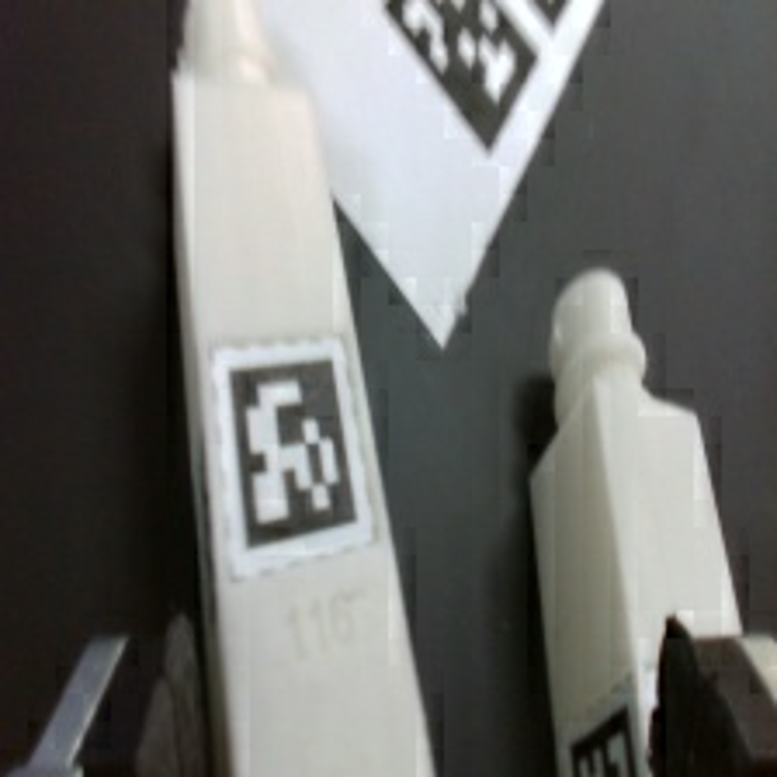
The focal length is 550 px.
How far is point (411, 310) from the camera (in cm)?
15.7
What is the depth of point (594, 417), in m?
0.126
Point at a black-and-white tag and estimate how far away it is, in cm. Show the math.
Location: (293, 466)
Edges: (225, 462), (359, 449)
Size in the image = sqrt((359 - 225)**2 + (462 - 449)**2) = 135 px
Actual size ~ 2.4 cm
Depth = focal length * actual size / size in the image = 550 * 2.4 / 135 = 9.8 cm
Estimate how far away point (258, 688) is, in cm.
8.4
